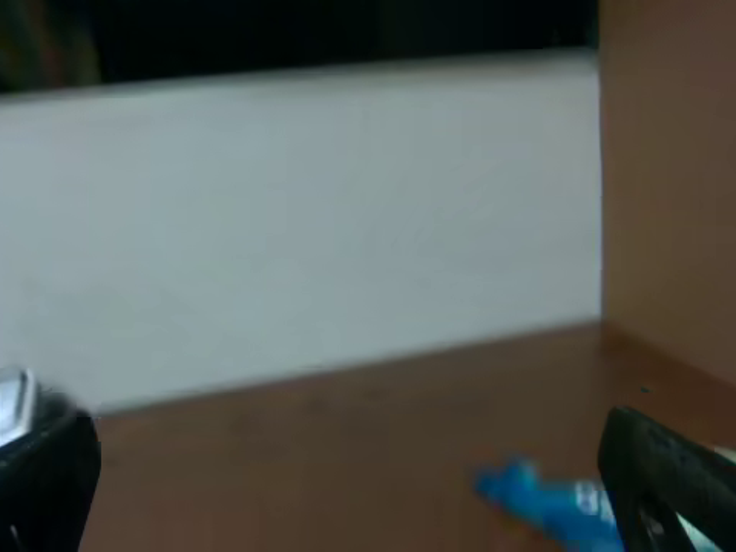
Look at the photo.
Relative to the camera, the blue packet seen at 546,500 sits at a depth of 39.6 centimetres.
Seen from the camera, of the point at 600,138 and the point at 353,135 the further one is the point at 600,138.
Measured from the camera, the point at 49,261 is 54.7 centimetres away.
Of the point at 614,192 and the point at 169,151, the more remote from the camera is the point at 614,192.
